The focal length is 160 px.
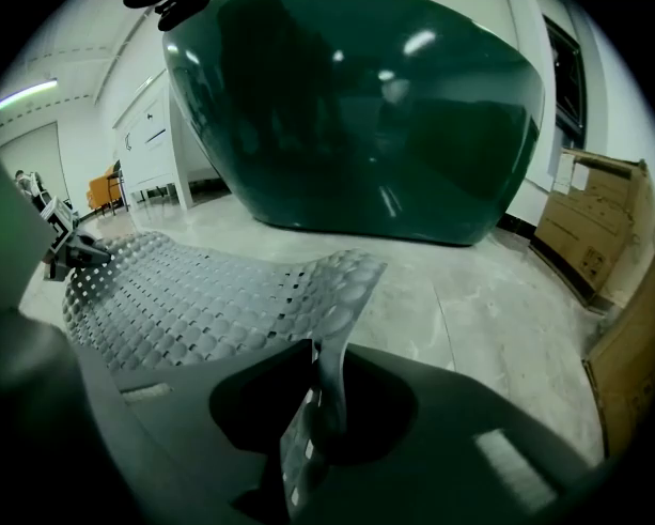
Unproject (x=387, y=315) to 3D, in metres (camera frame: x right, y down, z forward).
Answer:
(0.082, 0.072, 0.207)

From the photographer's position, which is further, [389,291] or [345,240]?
[345,240]

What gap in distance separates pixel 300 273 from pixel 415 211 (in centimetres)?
27.8

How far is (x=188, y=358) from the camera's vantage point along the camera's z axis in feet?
0.43

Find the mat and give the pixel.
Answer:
(218, 298)

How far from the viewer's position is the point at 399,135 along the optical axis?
0.21m

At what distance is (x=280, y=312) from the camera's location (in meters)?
0.19

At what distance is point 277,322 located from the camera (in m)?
0.18

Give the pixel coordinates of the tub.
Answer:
(367, 112)

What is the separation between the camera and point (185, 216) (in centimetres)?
55.2

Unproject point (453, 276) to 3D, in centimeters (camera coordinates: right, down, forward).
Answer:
(25.8, 2.8, 28.3)

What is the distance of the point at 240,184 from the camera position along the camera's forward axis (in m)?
0.34

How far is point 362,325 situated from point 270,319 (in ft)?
0.38

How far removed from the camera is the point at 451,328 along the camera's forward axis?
0.19m

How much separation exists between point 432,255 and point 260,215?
453mm

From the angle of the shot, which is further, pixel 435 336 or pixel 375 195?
pixel 375 195

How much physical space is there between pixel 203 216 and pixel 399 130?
687mm

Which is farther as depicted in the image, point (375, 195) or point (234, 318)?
point (375, 195)

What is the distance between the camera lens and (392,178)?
10.85 inches
